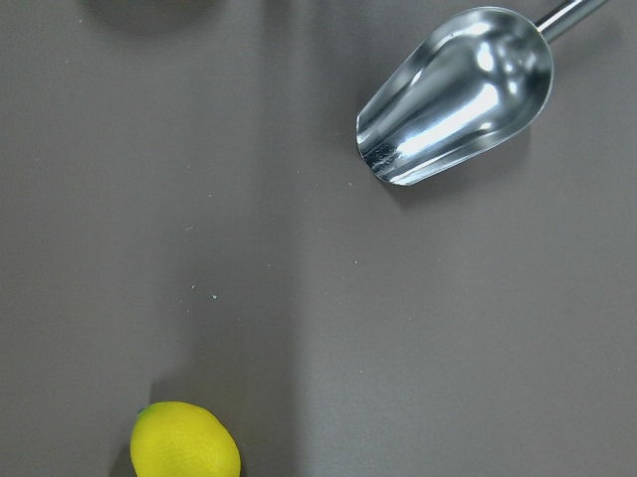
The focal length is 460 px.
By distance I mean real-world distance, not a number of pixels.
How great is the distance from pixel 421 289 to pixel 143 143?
0.258 m

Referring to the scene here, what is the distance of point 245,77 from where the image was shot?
1.249ft

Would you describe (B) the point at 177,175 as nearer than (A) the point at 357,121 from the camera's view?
No

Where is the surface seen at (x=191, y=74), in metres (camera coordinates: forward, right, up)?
(0.384, -0.107, 0.136)

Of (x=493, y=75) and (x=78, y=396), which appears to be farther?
(x=78, y=396)

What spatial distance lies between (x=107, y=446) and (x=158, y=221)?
0.189 meters

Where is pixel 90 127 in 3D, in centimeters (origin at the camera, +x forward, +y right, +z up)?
(38.7, -19.3, 9.2)

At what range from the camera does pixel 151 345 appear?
14.82 inches

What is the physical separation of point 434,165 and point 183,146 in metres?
0.203

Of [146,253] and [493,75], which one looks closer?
[493,75]

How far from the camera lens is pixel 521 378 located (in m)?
0.358

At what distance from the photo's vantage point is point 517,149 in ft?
1.196

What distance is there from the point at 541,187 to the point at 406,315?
147mm

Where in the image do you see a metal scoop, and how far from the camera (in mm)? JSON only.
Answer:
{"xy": [459, 94], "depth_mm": 345}

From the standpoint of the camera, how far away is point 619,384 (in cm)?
35.3

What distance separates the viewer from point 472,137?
1.124 feet

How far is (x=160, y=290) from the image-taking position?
378mm

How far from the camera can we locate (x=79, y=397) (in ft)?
1.241
